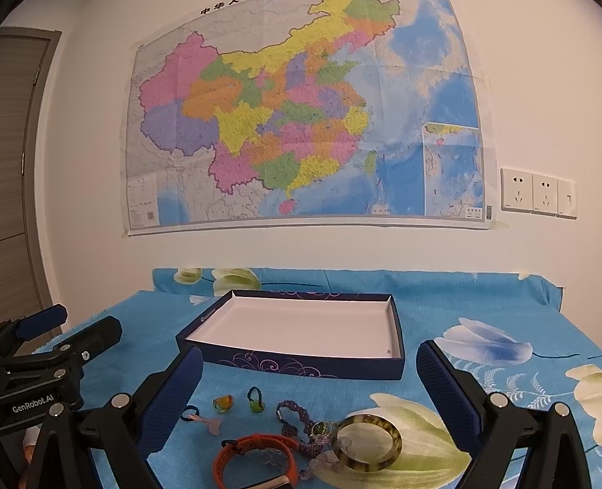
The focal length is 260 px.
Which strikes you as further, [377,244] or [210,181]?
[210,181]

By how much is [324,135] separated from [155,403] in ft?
1.674

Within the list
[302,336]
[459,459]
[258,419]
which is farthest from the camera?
[302,336]

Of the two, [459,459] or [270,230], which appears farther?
[270,230]

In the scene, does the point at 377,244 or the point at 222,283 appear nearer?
the point at 377,244

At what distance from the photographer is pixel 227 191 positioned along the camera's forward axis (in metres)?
0.562

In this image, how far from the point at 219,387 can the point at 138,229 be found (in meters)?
0.580

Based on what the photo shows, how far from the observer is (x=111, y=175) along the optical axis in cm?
65.0

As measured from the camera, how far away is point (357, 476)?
140mm

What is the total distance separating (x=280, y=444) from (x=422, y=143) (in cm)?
52.1

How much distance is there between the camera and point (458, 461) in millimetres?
129

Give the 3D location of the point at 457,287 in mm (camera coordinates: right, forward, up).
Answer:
(312, 453, -80)

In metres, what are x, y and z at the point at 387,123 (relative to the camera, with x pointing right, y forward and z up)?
(0.165, 0.455, 0.239)

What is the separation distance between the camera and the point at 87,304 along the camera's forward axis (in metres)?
0.813

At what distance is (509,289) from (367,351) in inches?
14.67

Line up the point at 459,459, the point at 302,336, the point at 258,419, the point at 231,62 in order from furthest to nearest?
the point at 231,62, the point at 302,336, the point at 258,419, the point at 459,459

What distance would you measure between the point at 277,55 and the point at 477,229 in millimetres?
563

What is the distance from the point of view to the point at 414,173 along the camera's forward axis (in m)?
0.463

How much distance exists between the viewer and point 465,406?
0.057 metres

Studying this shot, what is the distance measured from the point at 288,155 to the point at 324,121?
0.101 meters

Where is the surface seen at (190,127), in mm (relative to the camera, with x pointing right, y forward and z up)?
(-267, 556, 289)

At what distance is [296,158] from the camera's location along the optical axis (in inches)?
20.16

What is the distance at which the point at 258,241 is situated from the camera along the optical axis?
1.860 ft
